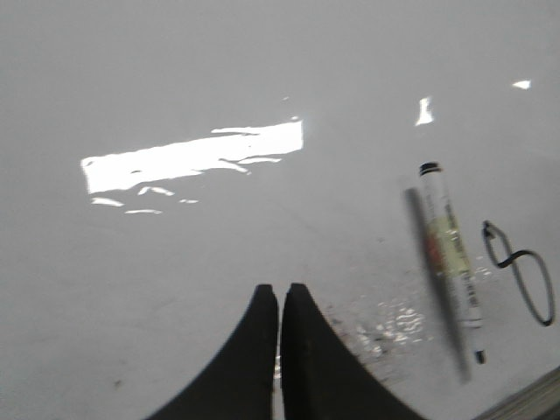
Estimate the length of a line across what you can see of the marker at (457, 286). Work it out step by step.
Actual size ≈ 13.9 cm
Edge pixels: (421, 165), (480, 363)
Size in pixels = √((480 - 421)² + (363 - 165)²) = 207 px
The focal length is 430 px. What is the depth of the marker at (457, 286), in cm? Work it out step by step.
Distance = focal length · actual size / size in pixels = 430 · 13.9 / 207 = 28.9 cm
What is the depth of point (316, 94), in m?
0.31
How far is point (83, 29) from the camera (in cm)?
26.1
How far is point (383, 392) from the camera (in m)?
0.07
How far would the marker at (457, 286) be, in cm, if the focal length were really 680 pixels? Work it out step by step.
Distance = focal length · actual size / size in pixels = 680 · 13.9 / 207 = 45.7 cm
